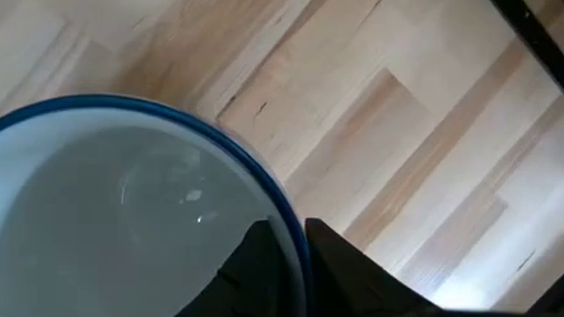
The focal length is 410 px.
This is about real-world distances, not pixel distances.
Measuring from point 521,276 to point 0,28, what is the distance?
30.0 centimetres

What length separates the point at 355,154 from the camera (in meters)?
0.206

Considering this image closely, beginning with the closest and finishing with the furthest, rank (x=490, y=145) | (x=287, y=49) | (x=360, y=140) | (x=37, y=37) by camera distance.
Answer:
(x=37, y=37) → (x=287, y=49) → (x=360, y=140) → (x=490, y=145)

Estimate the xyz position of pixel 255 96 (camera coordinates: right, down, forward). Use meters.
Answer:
(-0.012, -0.028, 0.185)

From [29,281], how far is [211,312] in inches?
2.99

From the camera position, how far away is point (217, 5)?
0.558 feet

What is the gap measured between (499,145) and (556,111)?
3.7 cm

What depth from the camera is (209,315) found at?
0.193 feet

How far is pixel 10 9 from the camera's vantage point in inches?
5.87

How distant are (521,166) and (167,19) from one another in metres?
0.200

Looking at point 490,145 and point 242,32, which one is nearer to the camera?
point 242,32

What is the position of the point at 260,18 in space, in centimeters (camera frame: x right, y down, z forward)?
(-1.0, -5.9, 17.6)

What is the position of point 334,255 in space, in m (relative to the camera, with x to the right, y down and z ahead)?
(0.010, 0.019, 0.083)

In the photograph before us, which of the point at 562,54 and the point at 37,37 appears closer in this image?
the point at 37,37

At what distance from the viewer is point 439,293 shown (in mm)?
245

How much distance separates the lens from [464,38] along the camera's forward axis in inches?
8.11

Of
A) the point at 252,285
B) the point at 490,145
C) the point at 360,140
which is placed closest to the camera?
the point at 252,285

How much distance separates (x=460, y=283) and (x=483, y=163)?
0.072 meters

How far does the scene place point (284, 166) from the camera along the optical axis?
0.647 ft

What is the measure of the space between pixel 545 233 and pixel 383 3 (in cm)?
17.1

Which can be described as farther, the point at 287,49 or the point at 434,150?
the point at 434,150

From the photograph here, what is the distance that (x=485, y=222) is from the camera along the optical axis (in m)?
0.240

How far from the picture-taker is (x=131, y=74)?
16.7cm
